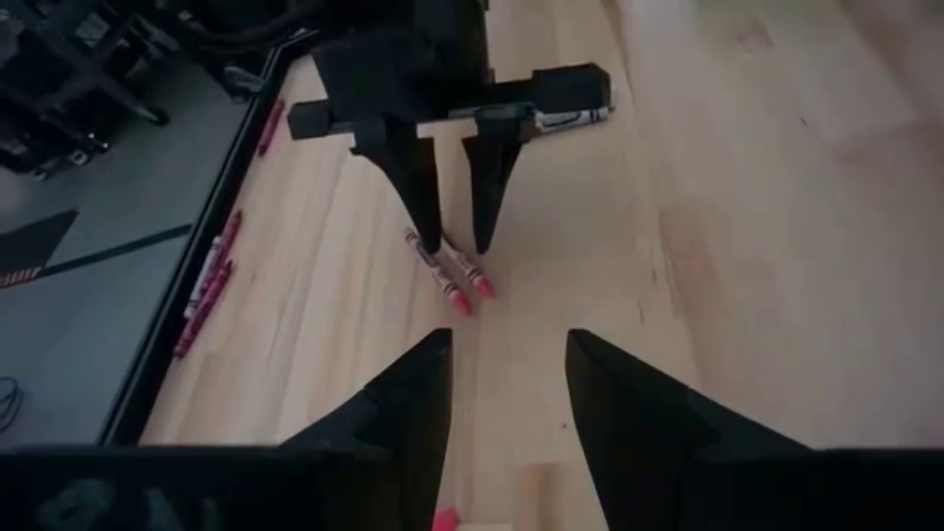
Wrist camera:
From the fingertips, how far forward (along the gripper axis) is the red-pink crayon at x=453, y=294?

18.2 centimeters

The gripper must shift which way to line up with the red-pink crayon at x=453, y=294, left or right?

left

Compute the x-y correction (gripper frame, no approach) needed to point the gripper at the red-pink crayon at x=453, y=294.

left by 2.4 centimeters and down by 6.2 centimeters

